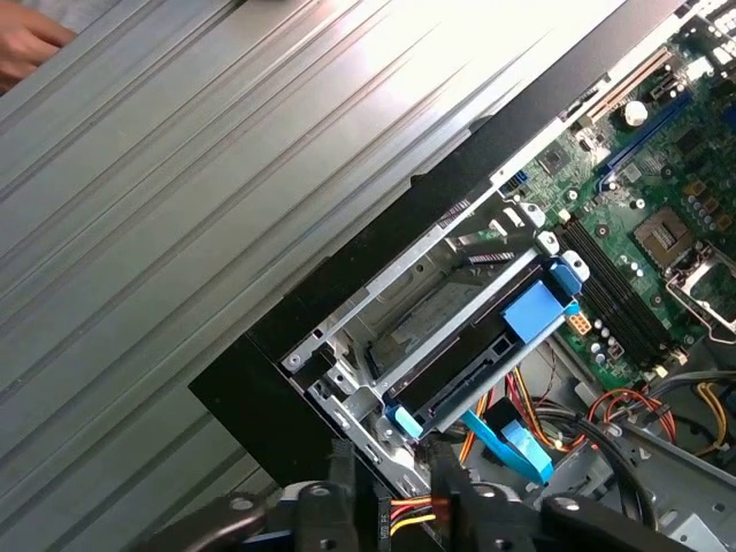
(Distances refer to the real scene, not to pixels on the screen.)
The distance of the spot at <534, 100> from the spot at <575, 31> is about 24.6 centimetres.
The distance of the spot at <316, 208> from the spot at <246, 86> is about 11.4 centimetres.
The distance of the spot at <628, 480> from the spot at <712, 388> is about 16.6 centimetres.
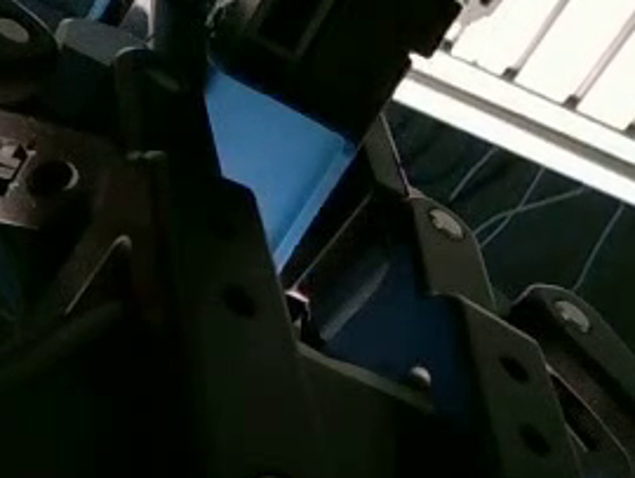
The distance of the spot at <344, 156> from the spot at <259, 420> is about 5.9 centimetres.
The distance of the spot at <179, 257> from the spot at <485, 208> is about 158.9 centimetres.
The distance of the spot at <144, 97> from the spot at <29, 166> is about 1.6 centimetres.
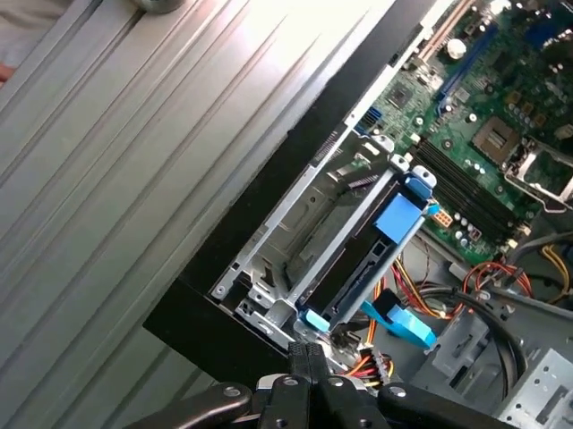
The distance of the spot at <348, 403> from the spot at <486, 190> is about 33.9 centimetres.
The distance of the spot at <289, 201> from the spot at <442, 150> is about 23.6 centimetres.
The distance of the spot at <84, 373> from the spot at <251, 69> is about 36.4 centimetres.
